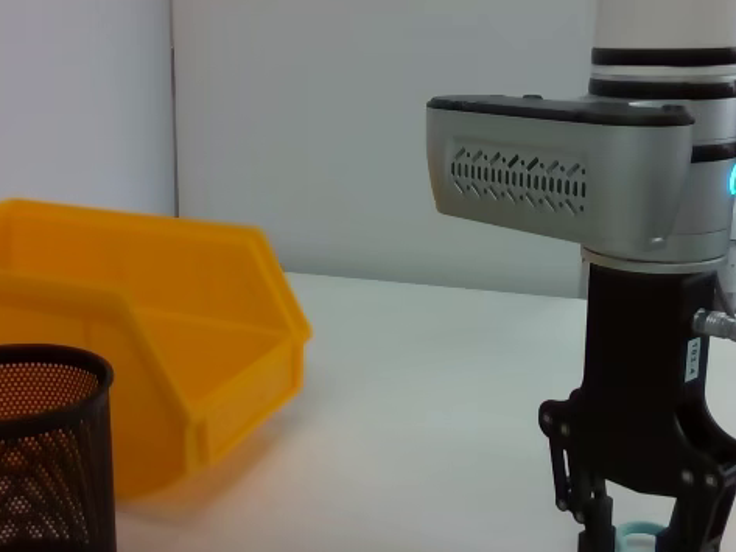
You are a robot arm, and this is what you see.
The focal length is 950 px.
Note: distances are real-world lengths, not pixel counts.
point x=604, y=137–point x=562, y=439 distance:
14.6 centimeters
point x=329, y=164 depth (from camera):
89.1 centimeters
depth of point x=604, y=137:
31.1 centimeters
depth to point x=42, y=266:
61.0 centimeters
